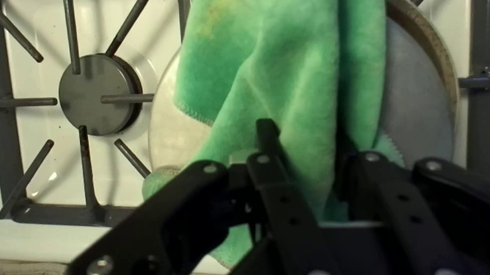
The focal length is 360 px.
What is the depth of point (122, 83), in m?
0.355
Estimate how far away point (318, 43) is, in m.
0.137
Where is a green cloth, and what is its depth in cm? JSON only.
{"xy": [283, 50], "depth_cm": 14.4}
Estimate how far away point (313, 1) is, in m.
0.134
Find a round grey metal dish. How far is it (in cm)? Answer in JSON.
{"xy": [417, 121], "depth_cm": 17.7}
